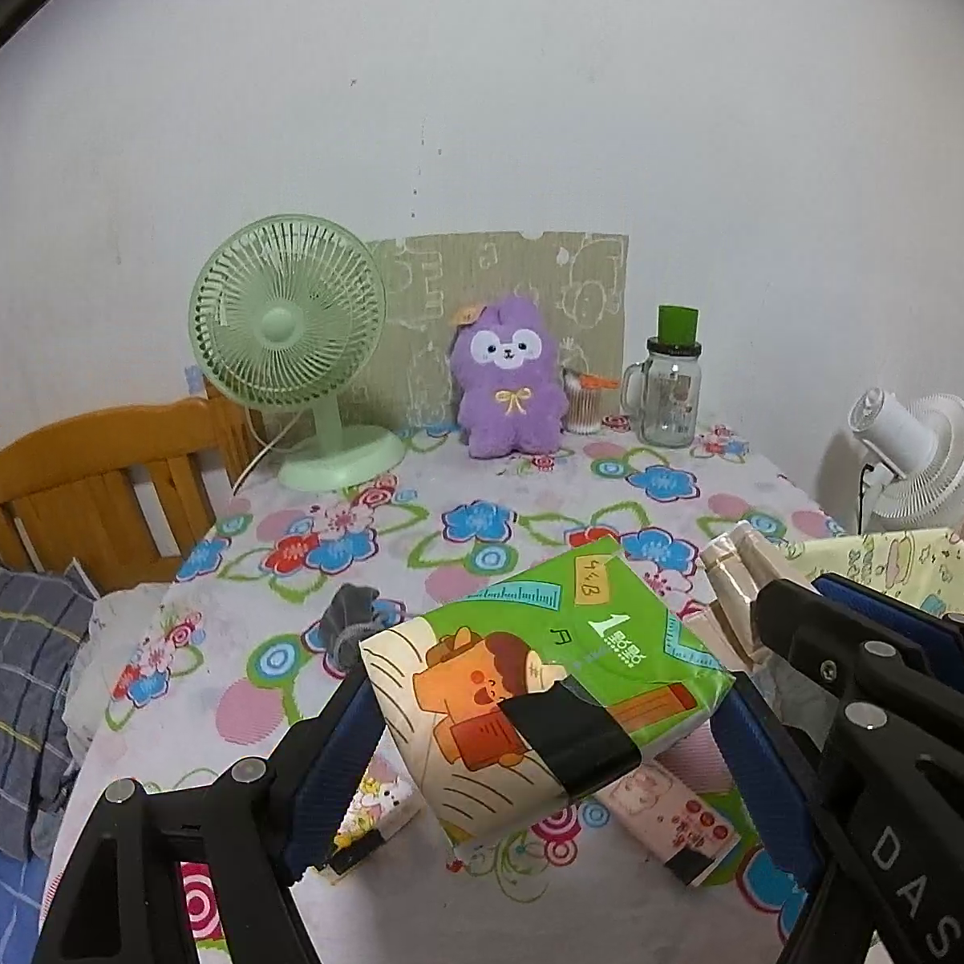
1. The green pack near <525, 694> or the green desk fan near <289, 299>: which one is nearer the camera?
The green pack.
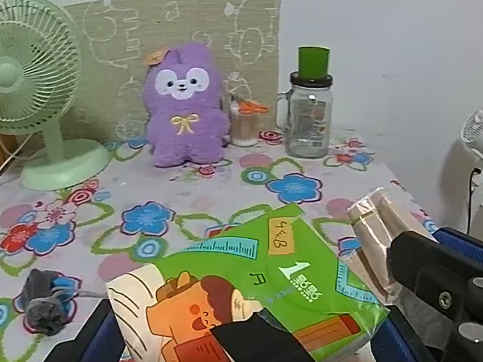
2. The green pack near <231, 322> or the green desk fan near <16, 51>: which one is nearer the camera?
The green pack.
